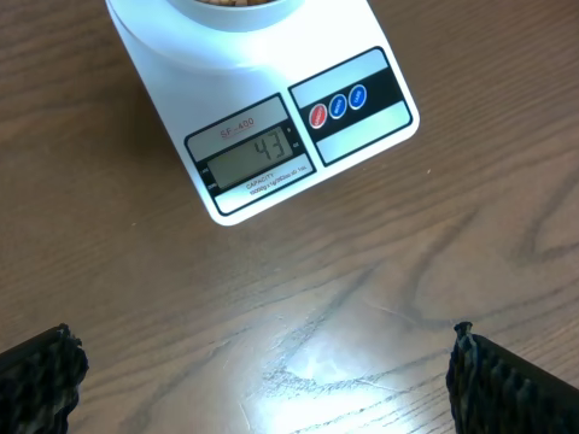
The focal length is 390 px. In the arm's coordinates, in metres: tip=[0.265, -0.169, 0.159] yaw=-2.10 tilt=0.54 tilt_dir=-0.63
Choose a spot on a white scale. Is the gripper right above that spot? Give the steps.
White scale: pixel (273, 77)
Going straight down, the gripper lands at: (251, 287)
Gap right in the picture ≈ 0.011 m
Gap up in the picture ≈ 0.133 m
Picture right, in the arm's axes = (cos(yaw), sin(yaw)) = (cos(-2.10), sin(-2.10)) = (-0.505, -0.863)
Picture up, in the arm's axes = (-sin(yaw), cos(yaw)) = (0.863, -0.505)
Move = gap right · picture right + gap up · picture up = 0.011 · (-0.505, -0.863) + 0.133 · (0.863, -0.505) = (0.109, -0.077) m
Target = tip + move = (0.265, -0.169) + (0.109, -0.077) = (0.374, -0.246) m
Distance to move = √(0.109² + (-0.077)²) = 0.133 m
Lined up (within 0.02 m)? 0.133 ≥ 0.02, so no
